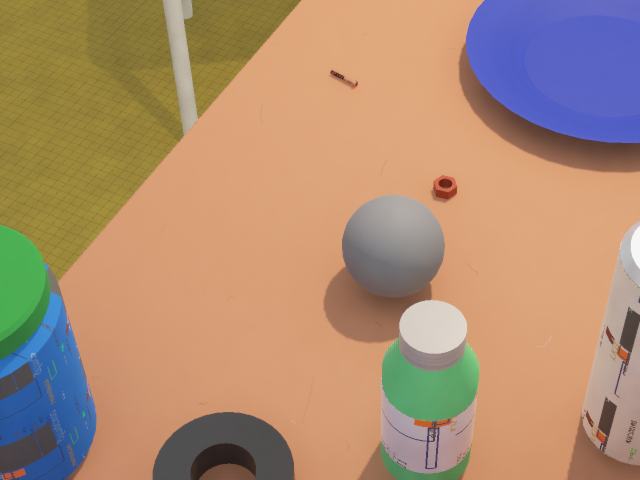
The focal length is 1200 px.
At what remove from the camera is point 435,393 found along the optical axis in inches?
21.16

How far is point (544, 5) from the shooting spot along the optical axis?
0.832 metres

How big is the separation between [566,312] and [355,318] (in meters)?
0.117

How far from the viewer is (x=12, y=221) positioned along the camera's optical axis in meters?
2.007

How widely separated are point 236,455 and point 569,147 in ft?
0.983

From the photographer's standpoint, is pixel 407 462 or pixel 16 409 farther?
pixel 407 462

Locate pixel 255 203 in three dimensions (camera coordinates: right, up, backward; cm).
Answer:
(-3.9, 2.2, -72.7)

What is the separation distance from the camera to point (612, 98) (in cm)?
77.5

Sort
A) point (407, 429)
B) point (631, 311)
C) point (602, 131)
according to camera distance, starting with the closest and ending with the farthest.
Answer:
point (631, 311), point (407, 429), point (602, 131)

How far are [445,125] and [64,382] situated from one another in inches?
12.61

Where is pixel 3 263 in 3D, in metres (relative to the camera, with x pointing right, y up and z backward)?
(-0.142, -0.011, -0.538)

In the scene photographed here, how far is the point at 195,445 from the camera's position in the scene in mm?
591

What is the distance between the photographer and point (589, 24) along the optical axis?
0.826 m

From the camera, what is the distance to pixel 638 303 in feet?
1.684

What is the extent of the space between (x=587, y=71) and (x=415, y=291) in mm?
232

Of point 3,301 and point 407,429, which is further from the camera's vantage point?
point 407,429

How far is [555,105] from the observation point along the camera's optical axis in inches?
30.27
